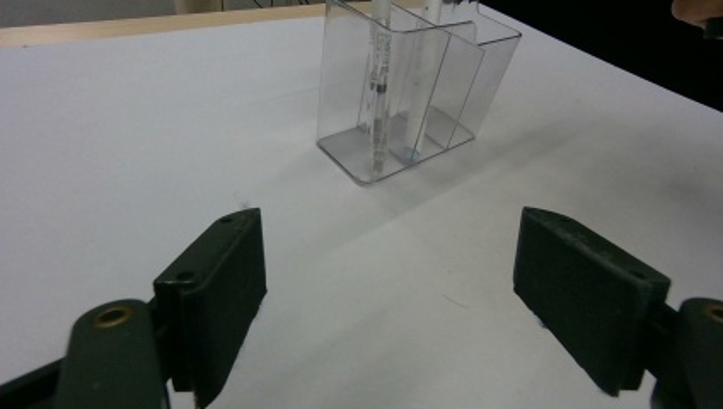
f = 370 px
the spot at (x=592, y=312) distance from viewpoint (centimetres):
7.4
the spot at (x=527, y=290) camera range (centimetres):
9.4
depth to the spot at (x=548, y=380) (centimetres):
17.1
